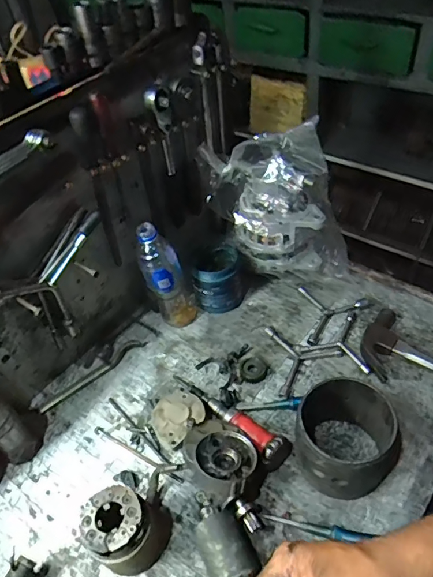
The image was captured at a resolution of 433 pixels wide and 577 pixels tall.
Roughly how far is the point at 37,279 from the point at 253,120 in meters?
1.26

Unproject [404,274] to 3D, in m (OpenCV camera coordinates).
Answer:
(0.704, -0.052, 1.658)

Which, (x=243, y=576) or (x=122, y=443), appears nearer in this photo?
(x=243, y=576)

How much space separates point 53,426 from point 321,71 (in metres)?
1.21

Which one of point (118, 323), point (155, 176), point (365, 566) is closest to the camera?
point (365, 566)

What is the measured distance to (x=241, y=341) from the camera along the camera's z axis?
778 mm

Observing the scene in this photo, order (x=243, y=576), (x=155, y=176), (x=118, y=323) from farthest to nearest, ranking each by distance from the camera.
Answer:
1. (x=118, y=323)
2. (x=155, y=176)
3. (x=243, y=576)

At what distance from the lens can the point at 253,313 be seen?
32.62 inches

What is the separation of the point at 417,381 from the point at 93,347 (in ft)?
1.82

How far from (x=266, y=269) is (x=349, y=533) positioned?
0.45m

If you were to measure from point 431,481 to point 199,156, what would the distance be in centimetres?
61.6

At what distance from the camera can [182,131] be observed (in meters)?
0.73

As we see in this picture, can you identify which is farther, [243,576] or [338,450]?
[338,450]

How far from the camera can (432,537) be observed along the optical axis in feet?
1.09

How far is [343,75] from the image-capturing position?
1314 mm

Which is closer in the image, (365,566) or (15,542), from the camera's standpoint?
(365,566)

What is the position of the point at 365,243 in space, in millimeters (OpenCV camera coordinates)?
(563, -170, 1683)

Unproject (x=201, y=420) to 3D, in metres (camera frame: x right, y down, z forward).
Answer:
(-0.022, 0.191, 0.636)

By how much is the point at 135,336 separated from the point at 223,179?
0.33 m

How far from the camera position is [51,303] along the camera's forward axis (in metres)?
0.63

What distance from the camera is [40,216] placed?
613 millimetres

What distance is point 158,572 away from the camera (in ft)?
1.79

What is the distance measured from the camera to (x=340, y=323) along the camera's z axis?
0.78m
